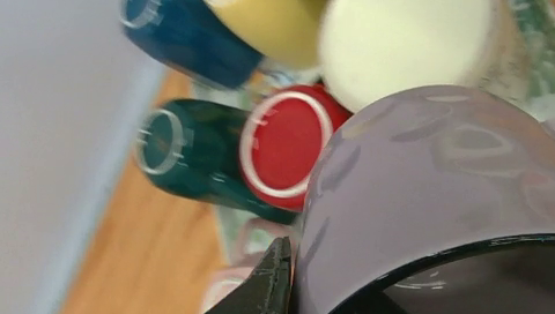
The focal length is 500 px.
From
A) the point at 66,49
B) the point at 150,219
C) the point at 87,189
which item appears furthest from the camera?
the point at 87,189

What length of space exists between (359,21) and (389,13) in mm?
18

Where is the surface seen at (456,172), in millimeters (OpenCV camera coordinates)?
(36, 3, 97)

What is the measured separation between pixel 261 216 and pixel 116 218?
266 mm

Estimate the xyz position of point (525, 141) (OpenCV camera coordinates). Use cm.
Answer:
(5.5, -0.3, 10.6)

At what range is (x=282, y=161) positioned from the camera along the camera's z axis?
326mm

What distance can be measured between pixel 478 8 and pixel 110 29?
1.275ft

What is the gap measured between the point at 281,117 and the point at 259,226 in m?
0.093

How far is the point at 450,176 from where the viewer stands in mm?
97

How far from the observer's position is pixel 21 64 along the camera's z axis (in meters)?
0.479

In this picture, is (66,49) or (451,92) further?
(66,49)

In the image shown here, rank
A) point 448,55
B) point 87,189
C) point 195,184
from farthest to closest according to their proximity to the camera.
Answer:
point 87,189 → point 195,184 → point 448,55

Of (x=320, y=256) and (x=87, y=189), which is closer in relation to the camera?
(x=320, y=256)

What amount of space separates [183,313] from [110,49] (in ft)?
0.910

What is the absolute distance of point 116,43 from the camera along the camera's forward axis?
53.2 centimetres

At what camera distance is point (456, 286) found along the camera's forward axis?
0.154 meters

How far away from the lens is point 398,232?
9.1cm

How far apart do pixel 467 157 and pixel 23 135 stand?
50.0 cm

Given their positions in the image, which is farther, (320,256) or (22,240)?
(22,240)

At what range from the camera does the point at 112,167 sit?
23.18 inches

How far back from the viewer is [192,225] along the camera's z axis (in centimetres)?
49.7

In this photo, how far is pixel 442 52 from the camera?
248 mm

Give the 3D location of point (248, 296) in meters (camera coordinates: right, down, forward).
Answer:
(-0.006, 0.027, 0.096)
